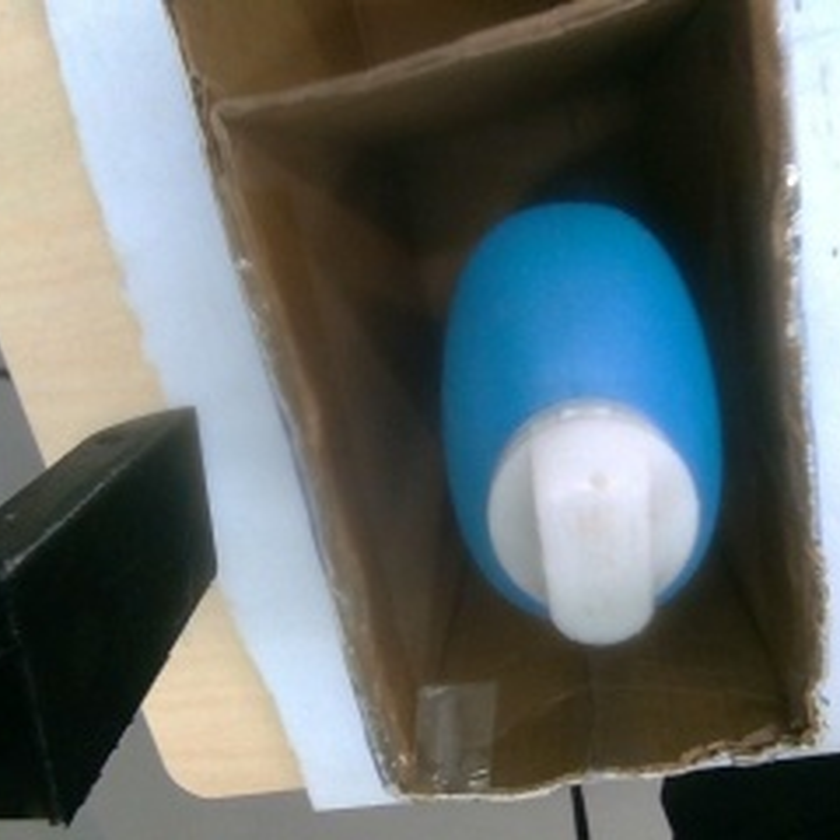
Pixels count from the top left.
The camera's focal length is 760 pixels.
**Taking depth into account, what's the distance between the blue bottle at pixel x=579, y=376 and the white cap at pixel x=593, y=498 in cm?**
2.8

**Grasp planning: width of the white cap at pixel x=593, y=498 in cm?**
3.1

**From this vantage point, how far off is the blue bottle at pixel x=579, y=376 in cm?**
13.0

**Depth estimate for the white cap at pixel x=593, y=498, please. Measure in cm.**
10.9

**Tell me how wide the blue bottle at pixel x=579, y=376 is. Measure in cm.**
5.1

